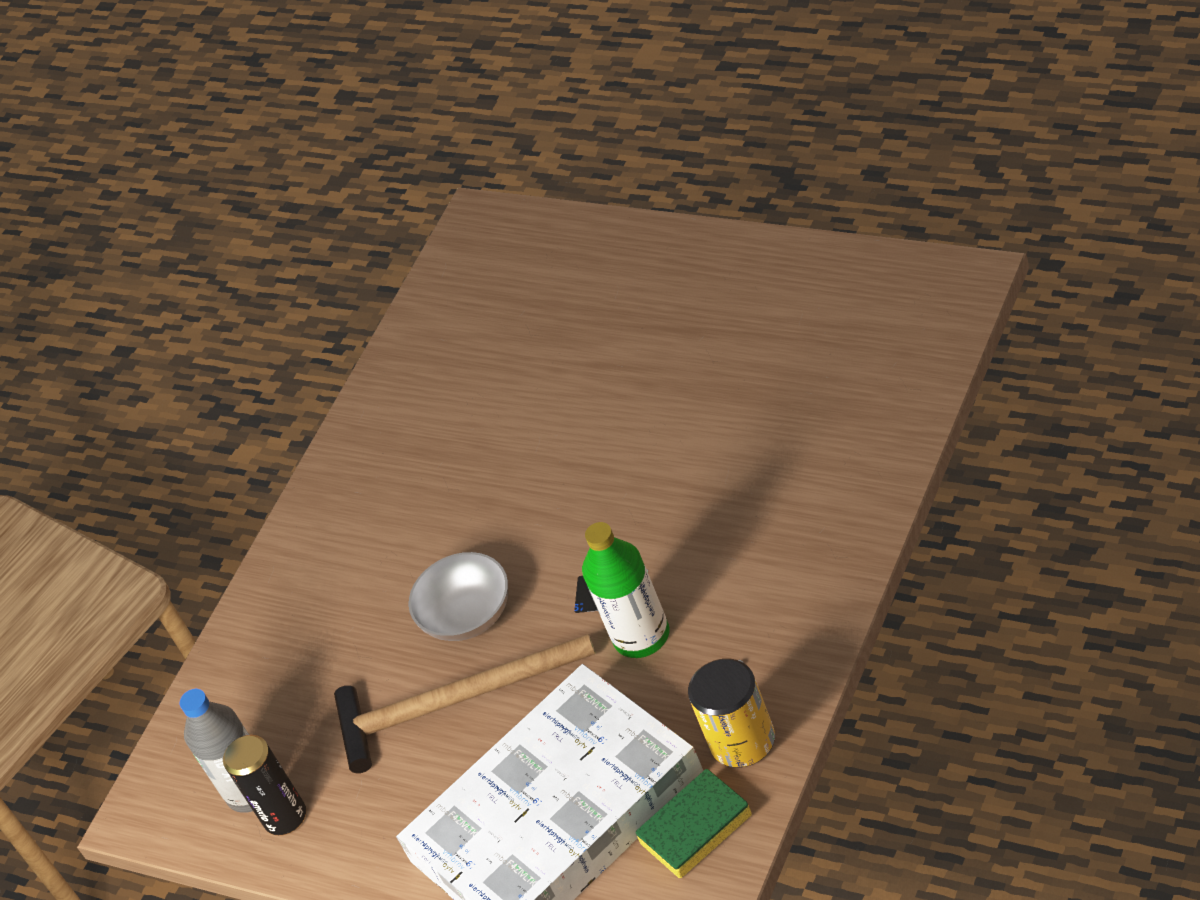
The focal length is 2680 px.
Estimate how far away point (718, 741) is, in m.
2.90
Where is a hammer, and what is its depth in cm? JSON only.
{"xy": [443, 696], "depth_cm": 308.3}
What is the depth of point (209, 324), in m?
5.01
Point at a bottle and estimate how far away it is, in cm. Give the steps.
Location: (623, 593)
Edge pixels: (594, 601), (649, 577)
Size in the image = √((649 - 594)² + (601 - 577)²) = 60 px
Real size ≈ 6.7 cm
Depth = focal length × real size / size in the image = 2680 × 6.7 / 60 = 299.3 cm
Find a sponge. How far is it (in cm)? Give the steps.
Location: (693, 823)
Edge pixels: (656, 856), (731, 789)
Size in the image = √((731 - 656)² + (856 - 789)²) = 101 px
Real size ≈ 11.0 cm
Depth = focal length × real size / size in the image = 2680 × 11.0 / 101 = 291.9 cm
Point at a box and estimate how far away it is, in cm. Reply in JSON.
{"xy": [552, 798], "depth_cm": 291.1}
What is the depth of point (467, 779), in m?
2.96
